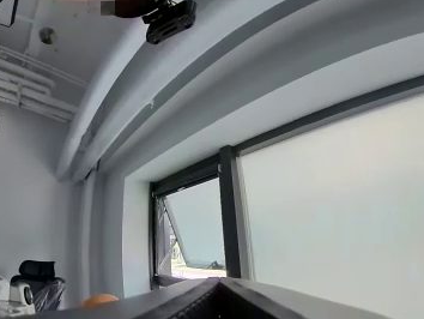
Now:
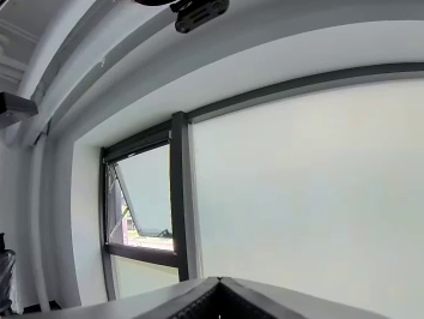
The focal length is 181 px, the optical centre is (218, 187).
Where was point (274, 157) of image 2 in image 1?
[326, 183]
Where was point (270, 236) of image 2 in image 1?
[327, 265]
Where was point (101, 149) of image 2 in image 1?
[150, 183]
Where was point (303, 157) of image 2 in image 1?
[355, 181]
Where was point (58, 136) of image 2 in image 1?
[108, 171]
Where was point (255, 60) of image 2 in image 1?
[299, 91]
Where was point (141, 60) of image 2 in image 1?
[187, 100]
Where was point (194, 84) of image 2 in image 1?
[241, 119]
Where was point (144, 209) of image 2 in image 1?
[193, 241]
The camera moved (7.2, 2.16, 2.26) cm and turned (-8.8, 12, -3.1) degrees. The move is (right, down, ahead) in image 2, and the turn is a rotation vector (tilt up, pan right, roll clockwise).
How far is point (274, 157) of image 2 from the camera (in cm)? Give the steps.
Same point in image 1: (326, 183)
Lens distortion: too large to triangulate
Depth by eye ~ 85.0 cm
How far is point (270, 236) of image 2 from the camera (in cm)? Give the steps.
Same point in image 1: (327, 265)
Lens distortion: too large to triangulate
Depth by eye ~ 84.1 cm
